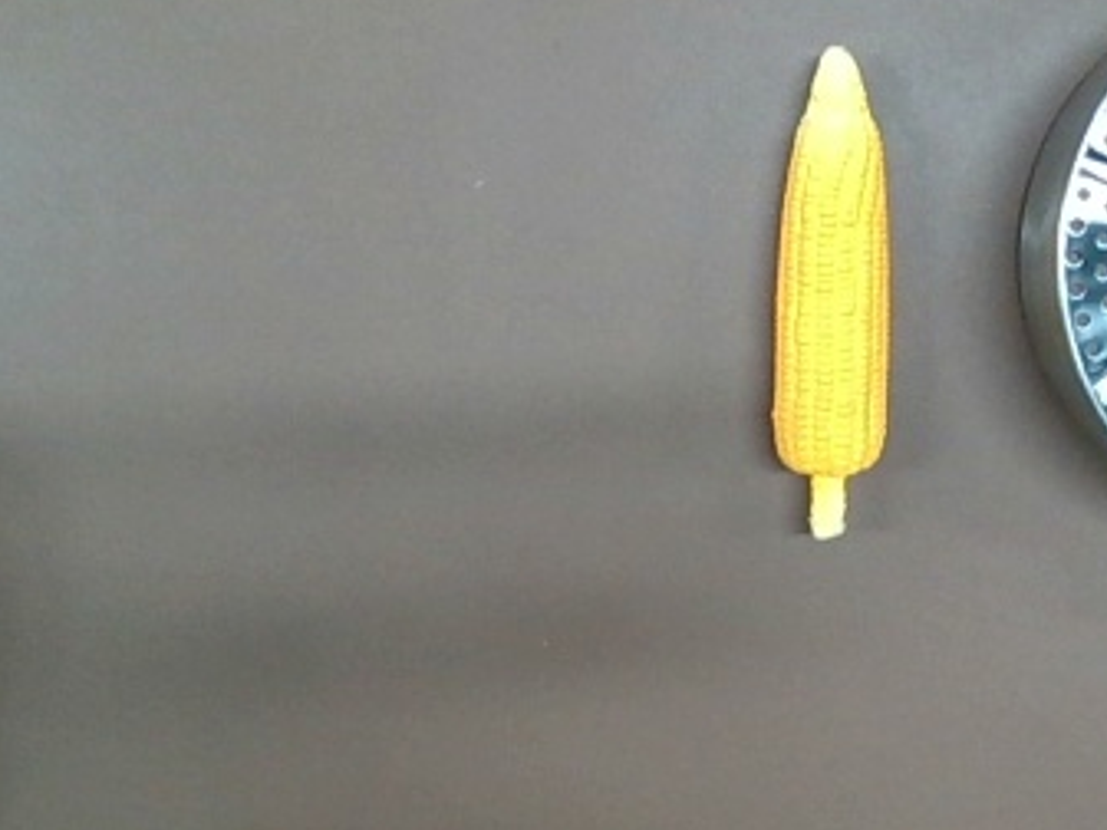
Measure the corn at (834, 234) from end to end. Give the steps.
True span ≈ 20.8 cm
Edge pixels: (826, 538), (840, 51)
Apparent span = sqrt((840 - 826)^2 + (538 - 51)^2) = 487 px
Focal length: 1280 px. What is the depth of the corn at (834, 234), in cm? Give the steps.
Depth = focal length * true span / apparent span = 1280 * 20.8 / 487 = 54.7 cm
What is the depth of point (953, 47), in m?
0.554
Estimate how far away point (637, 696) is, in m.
0.612
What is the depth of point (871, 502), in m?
0.593
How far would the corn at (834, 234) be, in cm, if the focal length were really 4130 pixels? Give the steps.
Depth = focal length * true span / apparent span = 4130 * 20.8 / 487 = 176.4 cm
